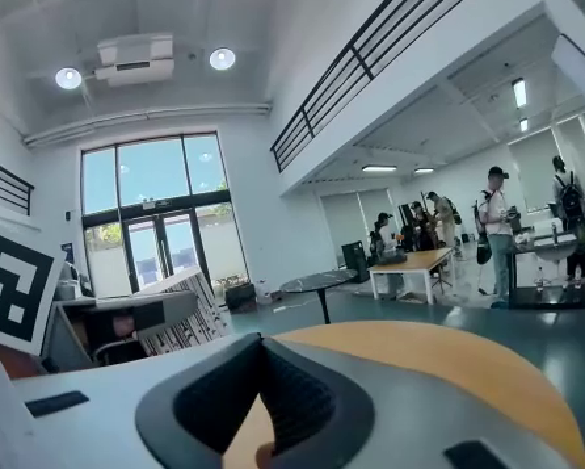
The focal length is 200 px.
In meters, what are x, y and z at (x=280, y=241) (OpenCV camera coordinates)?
(-0.285, 0.151, 4.546)

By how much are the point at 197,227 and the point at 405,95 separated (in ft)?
13.739

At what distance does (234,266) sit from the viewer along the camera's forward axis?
166.71 inches

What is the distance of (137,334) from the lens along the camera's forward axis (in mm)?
101

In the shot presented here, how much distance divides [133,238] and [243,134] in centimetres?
354.4

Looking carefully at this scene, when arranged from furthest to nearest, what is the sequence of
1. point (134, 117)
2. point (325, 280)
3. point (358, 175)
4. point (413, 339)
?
point (358, 175), point (134, 117), point (325, 280), point (413, 339)

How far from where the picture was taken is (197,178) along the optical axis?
13.595 feet

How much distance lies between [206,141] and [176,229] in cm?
231.3

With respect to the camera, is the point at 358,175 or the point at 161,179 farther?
the point at 358,175

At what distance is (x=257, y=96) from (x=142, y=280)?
16.902ft

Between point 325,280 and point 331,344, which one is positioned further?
point 325,280

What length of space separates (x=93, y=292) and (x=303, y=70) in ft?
19.963

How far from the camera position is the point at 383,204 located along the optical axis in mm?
6119

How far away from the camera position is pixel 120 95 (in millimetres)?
2904

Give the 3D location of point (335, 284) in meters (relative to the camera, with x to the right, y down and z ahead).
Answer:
(0.362, 0.415, 1.633)

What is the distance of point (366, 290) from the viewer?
11.895 feet

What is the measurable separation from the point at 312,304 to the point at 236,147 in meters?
3.868

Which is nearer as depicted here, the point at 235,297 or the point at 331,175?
the point at 235,297

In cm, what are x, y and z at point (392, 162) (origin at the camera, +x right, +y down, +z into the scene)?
(244.9, -173.5, 450.9)

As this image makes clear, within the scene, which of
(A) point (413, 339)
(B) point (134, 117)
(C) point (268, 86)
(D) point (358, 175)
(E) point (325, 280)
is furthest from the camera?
(D) point (358, 175)

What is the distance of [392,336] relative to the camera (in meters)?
0.561

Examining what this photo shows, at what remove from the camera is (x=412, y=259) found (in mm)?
2754

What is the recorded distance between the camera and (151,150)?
3734 mm
